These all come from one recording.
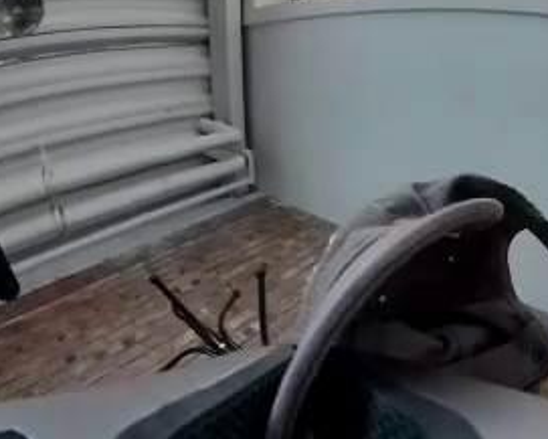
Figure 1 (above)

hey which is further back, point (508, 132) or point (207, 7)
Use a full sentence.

Checking point (508, 132) against point (207, 7), the farther from the camera turns out to be point (207, 7).

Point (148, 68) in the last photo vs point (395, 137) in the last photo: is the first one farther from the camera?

Yes

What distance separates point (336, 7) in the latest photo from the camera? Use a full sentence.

The image puts point (336, 7) in the latest photo at a depth of 3.8 feet.

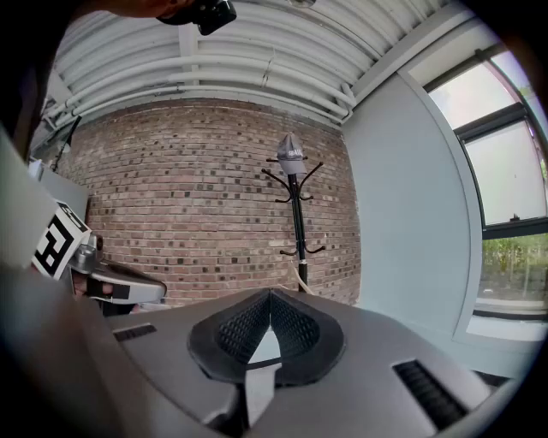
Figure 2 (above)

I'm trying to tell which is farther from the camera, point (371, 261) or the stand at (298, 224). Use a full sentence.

Of point (371, 261) and the stand at (298, 224), the one farther from the camera is point (371, 261).

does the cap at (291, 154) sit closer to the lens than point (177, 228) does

Yes

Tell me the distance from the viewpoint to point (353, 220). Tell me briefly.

The distance between the lens and point (353, 220) is 4.3 feet.

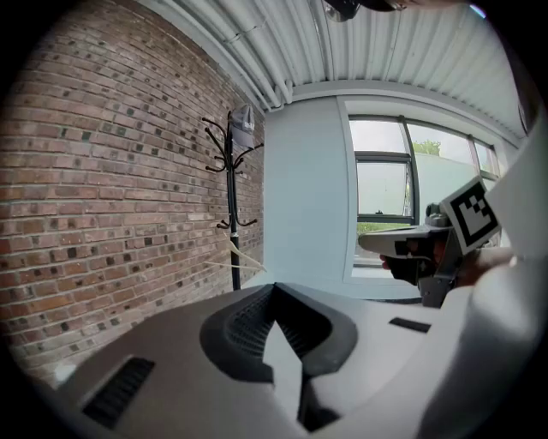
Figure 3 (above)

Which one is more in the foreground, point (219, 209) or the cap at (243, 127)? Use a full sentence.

In the comparison between point (219, 209) and the cap at (243, 127), the closer to the camera is the cap at (243, 127).

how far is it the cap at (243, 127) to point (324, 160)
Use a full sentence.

A string stretched from the cap at (243, 127) to point (324, 160) would measure 3.9 feet.

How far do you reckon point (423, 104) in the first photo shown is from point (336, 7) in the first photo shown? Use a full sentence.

The estimated distance from point (336, 7) in the first photo shown to point (423, 104) in the first photo shown is 2.0 feet.

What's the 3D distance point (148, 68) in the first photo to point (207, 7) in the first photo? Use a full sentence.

Between point (148, 68) in the first photo and point (207, 7) in the first photo, the distance is 1.8 feet.

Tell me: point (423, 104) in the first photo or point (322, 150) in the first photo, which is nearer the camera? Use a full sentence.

Weighing point (423, 104) in the first photo against point (322, 150) in the first photo for camera distance, the nearer is point (423, 104) in the first photo.

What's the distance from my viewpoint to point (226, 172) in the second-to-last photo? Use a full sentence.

The camera sees point (226, 172) in the second-to-last photo at a depth of 3.1 feet.

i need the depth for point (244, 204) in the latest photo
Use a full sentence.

Point (244, 204) in the latest photo appears at a camera distance of 4.4 feet.

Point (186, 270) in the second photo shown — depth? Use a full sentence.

Measured from the camera, point (186, 270) in the second photo shown is 2.6 feet away.

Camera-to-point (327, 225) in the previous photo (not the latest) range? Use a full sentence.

Point (327, 225) in the previous photo (not the latest) is at a depth of 3.9 feet.

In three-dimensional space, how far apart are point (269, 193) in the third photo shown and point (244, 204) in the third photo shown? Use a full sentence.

A string stretched from point (269, 193) in the third photo shown to point (244, 204) in the third photo shown would measure 1.6 feet.

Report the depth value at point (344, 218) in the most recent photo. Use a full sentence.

Point (344, 218) in the most recent photo appears at a camera distance of 4.6 feet.

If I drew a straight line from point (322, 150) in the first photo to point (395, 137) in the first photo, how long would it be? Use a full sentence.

The distance from point (322, 150) in the first photo to point (395, 137) in the first photo is 1.4 feet.

